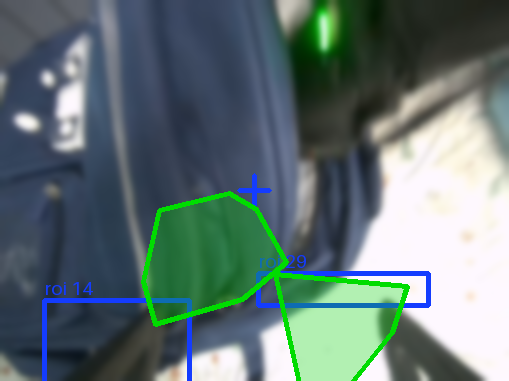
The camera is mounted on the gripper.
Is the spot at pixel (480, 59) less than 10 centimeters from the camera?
yes

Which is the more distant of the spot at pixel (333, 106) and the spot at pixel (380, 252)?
the spot at pixel (380, 252)

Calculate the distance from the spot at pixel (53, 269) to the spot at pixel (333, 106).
roughly 25.4 centimeters

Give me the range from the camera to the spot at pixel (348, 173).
roughly 19.3 centimeters

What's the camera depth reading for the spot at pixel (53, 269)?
roughly 20.0 centimeters

